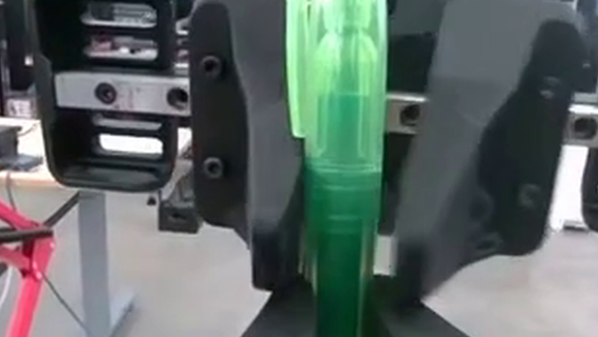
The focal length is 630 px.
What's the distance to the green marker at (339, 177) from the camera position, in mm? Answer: Approx. 98 mm.
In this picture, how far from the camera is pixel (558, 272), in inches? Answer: Approx. 125.0 in.
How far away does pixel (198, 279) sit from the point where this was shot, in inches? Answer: Approx. 111.8 in.
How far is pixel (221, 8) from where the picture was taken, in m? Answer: Approx. 0.146 m.
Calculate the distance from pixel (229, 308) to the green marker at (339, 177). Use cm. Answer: Approx. 258.4 cm.
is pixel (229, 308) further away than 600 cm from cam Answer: No.
